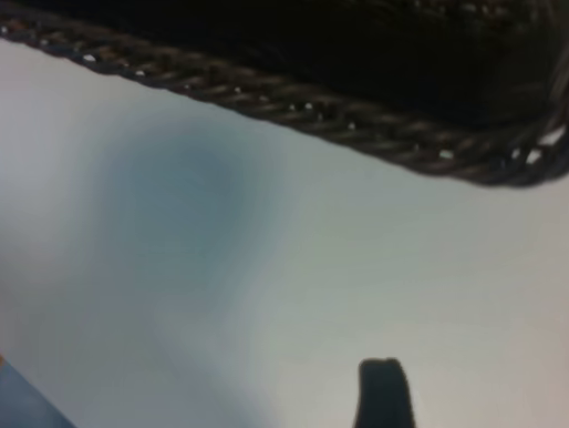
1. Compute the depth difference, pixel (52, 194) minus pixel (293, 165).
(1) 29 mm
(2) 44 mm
2
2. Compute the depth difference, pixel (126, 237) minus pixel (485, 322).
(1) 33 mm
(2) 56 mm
2
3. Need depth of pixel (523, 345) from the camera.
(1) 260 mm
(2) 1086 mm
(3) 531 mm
1
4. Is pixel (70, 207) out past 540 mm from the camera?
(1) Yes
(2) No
2
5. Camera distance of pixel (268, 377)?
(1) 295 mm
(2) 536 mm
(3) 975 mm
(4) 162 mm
1
